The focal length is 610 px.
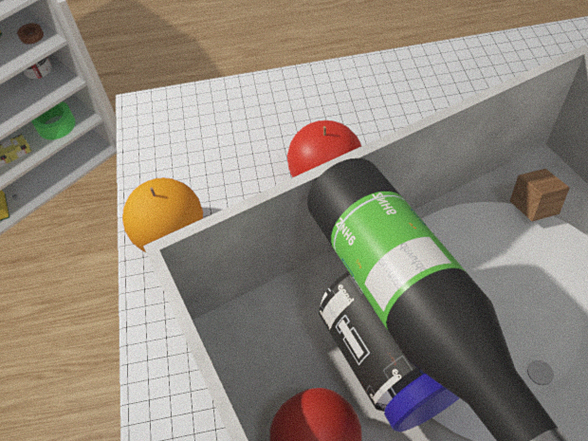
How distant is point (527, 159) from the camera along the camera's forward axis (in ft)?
1.948

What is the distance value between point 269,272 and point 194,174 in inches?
5.86

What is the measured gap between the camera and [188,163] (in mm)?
621

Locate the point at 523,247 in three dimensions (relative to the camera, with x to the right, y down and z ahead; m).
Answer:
(0.202, 0.023, 0.533)

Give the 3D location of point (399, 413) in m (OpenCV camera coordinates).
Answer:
(0.069, 0.126, 0.400)

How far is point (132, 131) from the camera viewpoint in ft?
2.131

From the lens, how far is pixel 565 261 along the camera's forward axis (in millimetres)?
520

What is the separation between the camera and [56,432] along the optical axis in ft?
4.642

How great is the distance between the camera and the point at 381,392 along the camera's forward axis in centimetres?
40.8

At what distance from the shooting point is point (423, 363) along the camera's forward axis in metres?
0.345

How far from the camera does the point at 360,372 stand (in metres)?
0.424

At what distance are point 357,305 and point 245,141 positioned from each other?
26.7 cm

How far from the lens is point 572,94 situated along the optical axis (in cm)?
53.9

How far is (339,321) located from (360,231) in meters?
0.080

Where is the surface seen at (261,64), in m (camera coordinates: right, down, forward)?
(-0.111, -0.527, 2.048)

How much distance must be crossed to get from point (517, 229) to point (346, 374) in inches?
7.88
